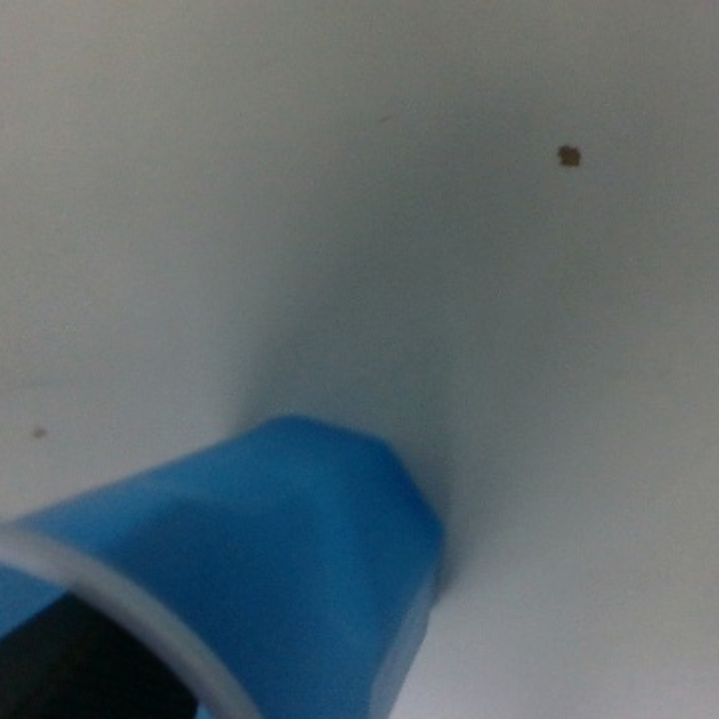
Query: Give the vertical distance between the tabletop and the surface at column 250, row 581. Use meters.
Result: It's 0.044 metres up.
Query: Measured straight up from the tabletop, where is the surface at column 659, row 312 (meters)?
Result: Its height is 0.000 metres.
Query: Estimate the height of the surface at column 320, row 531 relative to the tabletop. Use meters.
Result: Its height is 0.027 metres.
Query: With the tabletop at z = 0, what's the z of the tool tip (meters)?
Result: I'd estimate 0.038 metres.
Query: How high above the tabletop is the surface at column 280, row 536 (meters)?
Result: Its height is 0.034 metres.
